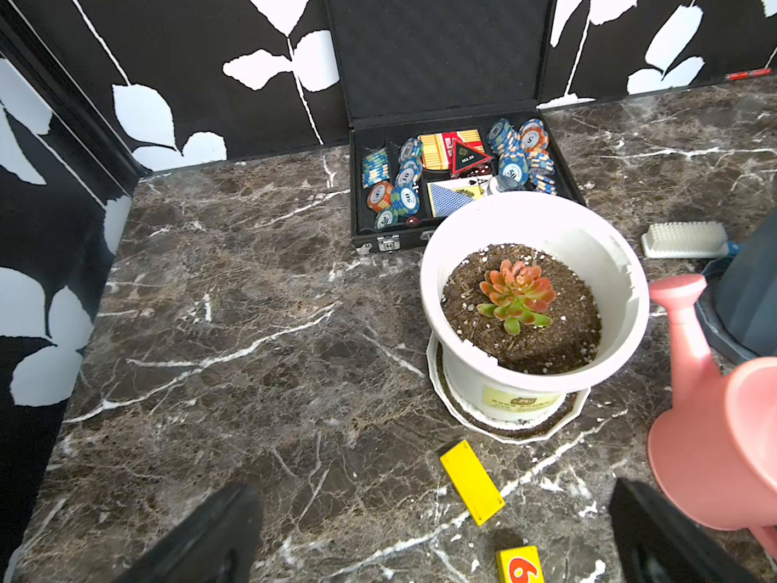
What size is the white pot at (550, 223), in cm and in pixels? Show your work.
True size ≈ 16.1 cm
Edge pixels: (476, 201), (581, 389)
Apparent size = √((581 - 476)² + (389 - 201)²) = 215 px
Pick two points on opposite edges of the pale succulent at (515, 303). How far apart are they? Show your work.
True size ≈ 5.7 cm
Edge pixels: (510, 333), (523, 262)
Apparent size = √((523 - 510)² + (333 - 262)²) = 72 px
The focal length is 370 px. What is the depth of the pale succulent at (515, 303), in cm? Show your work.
Distance from the camera = focal length · true size / apparent size = 370 · 5.7 / 72 = 29.3 cm
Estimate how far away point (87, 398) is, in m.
0.381
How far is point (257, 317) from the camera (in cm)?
42.5
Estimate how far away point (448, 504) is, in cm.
32.3
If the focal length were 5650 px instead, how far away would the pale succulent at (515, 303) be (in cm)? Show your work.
Distance from the camera = focal length · true size / apparent size = 5650 · 5.7 / 72 = 447.3 cm
